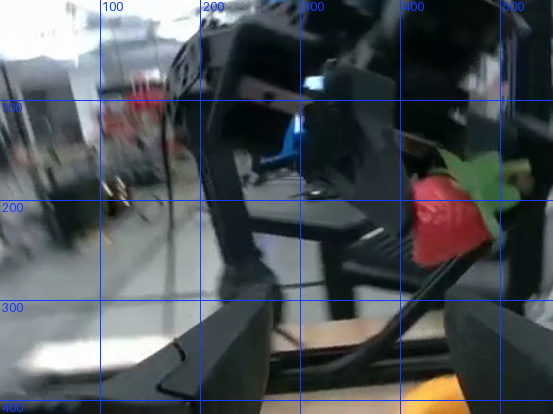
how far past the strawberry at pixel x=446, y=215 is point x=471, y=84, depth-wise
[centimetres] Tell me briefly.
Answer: About 8.1 centimetres.
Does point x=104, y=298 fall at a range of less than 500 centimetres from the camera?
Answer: yes
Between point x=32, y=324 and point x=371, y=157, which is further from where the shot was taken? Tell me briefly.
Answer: point x=32, y=324
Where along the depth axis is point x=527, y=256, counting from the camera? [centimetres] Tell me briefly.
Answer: Close to 51.9 centimetres.
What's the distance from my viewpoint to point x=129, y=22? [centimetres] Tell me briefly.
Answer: About 426.3 centimetres.
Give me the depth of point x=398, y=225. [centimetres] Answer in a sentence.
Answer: The camera is 16.3 centimetres from point x=398, y=225.
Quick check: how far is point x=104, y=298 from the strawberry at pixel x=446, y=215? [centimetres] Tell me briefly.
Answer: Close to 338.5 centimetres.
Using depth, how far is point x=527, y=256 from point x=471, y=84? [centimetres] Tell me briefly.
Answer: approx 36.9 centimetres
